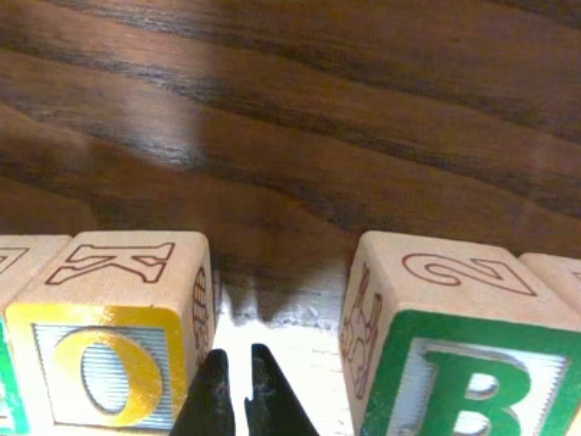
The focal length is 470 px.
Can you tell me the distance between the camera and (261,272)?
4.00 inches

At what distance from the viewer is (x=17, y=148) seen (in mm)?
91

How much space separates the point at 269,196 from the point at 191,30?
0.115 ft

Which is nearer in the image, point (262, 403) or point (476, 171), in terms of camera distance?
point (262, 403)

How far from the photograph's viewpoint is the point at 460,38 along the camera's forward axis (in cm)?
8.6

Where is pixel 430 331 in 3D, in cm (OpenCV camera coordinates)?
(2.0, 1.6, 7.1)

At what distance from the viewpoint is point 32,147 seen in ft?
0.297

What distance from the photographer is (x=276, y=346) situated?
0.108 m

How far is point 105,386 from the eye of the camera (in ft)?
0.247

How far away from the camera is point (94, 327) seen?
7.1 cm

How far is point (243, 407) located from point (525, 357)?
0.067 metres

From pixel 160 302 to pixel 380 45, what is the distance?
59 millimetres

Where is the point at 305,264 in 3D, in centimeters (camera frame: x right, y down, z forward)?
(0.3, 1.0, 10.1)

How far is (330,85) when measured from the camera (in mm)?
88

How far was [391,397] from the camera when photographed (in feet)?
0.247

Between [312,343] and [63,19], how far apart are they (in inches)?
3.35

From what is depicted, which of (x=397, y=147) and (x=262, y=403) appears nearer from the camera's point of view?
(x=262, y=403)

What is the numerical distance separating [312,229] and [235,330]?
0.099ft

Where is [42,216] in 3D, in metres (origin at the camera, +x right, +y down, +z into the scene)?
(-0.054, 0.000, 0.096)
